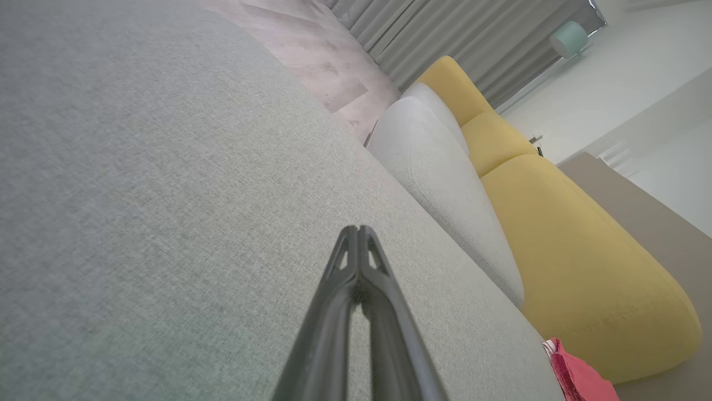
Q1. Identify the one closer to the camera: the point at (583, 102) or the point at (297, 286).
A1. the point at (297, 286)

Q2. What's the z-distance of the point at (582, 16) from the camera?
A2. 266.7 cm

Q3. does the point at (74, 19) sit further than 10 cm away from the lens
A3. yes

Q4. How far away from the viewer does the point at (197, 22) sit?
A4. 28.4 cm

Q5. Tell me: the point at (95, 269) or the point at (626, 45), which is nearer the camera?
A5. the point at (95, 269)

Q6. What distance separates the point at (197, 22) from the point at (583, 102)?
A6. 258.5 cm

